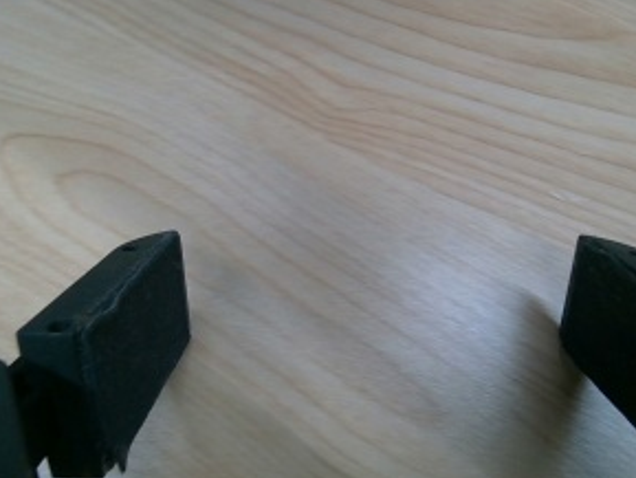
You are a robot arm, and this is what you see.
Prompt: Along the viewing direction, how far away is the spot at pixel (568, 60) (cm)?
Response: 13.7 cm

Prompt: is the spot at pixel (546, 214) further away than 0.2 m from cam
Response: nope

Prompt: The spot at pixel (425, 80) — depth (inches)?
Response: 5.3 in

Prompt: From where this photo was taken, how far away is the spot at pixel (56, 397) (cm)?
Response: 6.3 cm

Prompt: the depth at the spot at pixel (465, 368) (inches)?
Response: 3.9 in

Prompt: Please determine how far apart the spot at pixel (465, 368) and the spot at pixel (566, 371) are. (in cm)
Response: 2.1 cm

